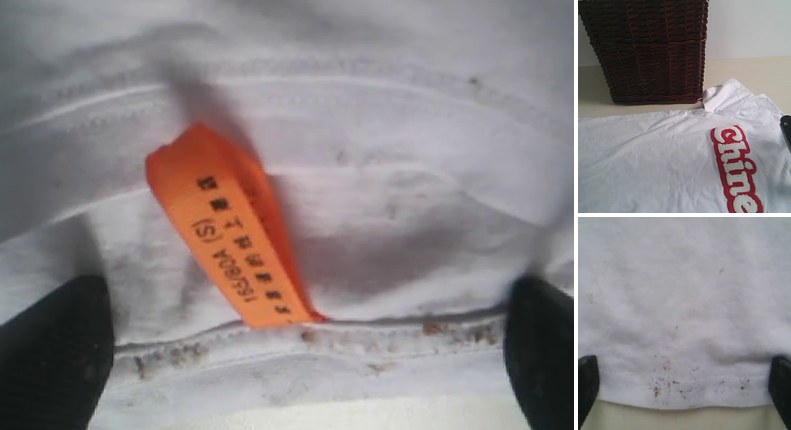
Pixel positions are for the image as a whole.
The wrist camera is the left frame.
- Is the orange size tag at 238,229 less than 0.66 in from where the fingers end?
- No.
